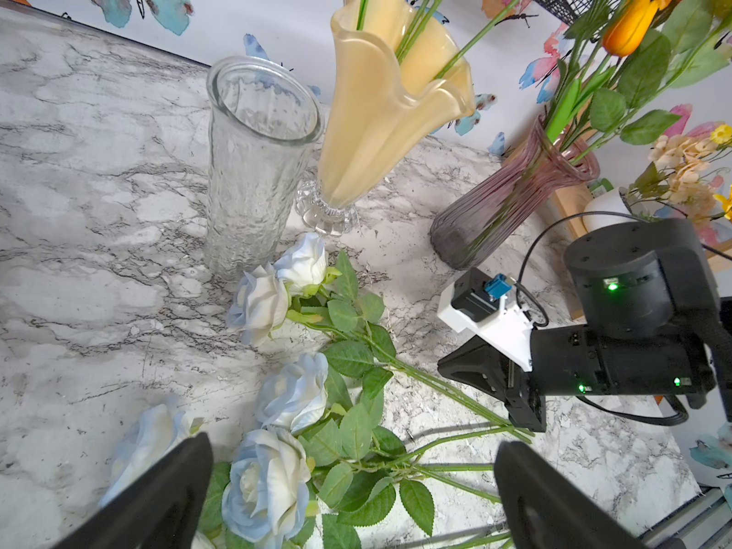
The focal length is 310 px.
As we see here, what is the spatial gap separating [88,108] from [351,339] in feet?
1.30

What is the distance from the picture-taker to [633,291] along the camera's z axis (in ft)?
0.68

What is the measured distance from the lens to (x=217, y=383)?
0.29 m

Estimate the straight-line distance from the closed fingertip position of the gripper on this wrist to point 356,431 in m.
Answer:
0.20

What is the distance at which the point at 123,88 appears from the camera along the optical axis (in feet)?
1.25

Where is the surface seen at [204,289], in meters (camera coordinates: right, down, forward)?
(-0.173, 0.016, 0.322)

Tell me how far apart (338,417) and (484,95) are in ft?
2.09

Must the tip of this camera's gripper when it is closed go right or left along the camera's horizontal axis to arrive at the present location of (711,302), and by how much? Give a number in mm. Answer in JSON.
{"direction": "right", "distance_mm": 212}

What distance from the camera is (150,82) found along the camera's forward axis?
40.7 centimetres

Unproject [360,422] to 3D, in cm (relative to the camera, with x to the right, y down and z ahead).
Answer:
(-0.6, 12.9, 28.4)

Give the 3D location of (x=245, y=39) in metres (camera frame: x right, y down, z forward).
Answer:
(-0.183, -0.333, 0.463)

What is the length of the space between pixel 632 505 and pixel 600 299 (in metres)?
0.46

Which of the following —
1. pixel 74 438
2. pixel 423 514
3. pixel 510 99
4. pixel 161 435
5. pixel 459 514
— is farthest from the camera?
pixel 510 99

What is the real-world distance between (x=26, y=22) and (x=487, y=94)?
0.71 meters

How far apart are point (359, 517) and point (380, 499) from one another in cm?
2.4

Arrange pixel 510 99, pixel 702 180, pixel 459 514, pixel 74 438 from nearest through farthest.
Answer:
pixel 74 438 → pixel 459 514 → pixel 702 180 → pixel 510 99

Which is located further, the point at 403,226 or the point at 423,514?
the point at 403,226

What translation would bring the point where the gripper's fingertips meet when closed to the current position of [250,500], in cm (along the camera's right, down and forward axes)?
(-7.8, 9.8, 11.7)

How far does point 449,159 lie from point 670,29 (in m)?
0.35

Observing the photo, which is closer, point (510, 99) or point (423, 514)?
point (423, 514)

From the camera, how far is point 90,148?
0.33 m

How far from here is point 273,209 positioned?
25.2 cm

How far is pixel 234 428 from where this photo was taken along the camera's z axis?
0.28 meters

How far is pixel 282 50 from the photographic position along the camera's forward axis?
0.49m

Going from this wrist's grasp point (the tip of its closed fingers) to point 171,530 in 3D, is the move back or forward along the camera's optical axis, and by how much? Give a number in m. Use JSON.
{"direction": "back", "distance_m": 0.018}

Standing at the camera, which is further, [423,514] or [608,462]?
[608,462]

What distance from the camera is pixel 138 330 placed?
0.28 metres
